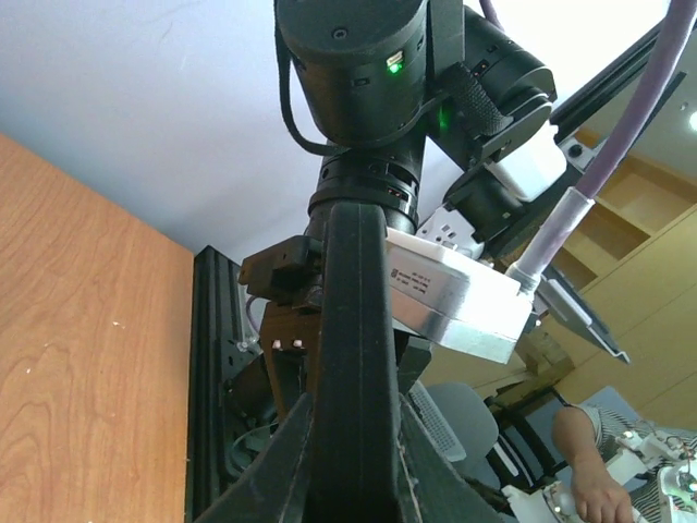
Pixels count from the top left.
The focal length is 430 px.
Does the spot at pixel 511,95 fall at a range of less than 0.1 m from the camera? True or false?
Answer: False.
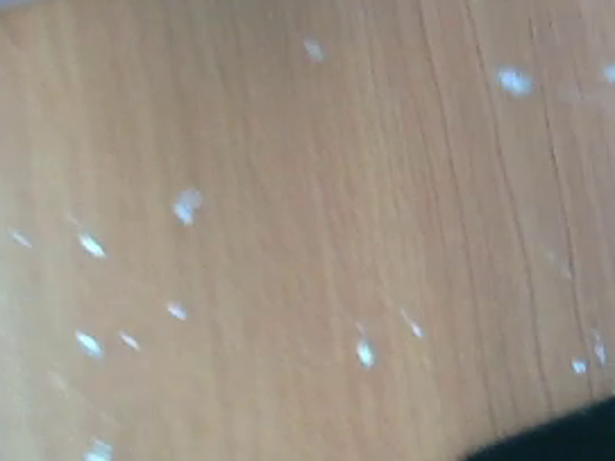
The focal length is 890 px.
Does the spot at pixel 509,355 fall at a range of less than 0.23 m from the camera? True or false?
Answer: False.
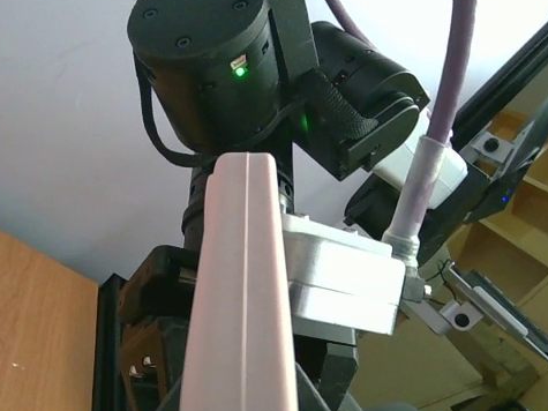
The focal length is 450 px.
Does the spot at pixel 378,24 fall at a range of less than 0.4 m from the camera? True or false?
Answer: False.
